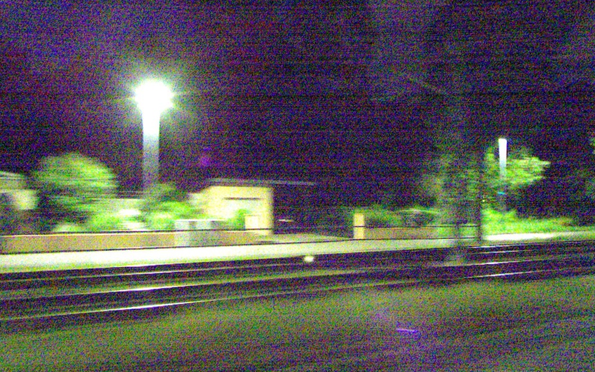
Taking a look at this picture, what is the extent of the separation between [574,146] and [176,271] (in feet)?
124

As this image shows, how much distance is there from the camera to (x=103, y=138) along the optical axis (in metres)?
48.1

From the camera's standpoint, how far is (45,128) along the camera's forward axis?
43.1 meters

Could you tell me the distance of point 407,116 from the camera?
46763mm

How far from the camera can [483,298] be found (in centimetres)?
711

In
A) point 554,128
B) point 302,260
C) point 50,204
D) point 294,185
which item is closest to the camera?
point 302,260

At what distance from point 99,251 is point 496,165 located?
98.9ft

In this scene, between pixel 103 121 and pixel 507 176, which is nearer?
pixel 507 176

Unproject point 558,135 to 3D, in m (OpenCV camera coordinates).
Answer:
(19.96, -3.69, 41.12)

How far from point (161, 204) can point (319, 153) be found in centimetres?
1673

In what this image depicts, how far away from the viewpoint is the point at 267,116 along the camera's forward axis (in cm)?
3683

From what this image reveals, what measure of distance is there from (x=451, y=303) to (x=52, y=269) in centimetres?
839

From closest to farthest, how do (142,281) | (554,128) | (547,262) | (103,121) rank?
(142,281) < (547,262) < (554,128) < (103,121)

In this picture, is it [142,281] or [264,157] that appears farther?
[264,157]

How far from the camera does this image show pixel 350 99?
132ft

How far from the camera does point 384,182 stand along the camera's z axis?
132 feet

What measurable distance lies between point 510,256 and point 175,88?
28.3 meters

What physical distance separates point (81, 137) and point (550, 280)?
1643 inches

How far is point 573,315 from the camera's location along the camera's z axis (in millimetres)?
6832

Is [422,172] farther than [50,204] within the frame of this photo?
Yes

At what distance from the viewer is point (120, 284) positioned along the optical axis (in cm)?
932

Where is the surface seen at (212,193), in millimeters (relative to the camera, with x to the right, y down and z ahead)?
(-4855, 379, 28974)

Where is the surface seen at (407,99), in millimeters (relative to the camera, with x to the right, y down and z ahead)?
(9034, -6852, 43436)
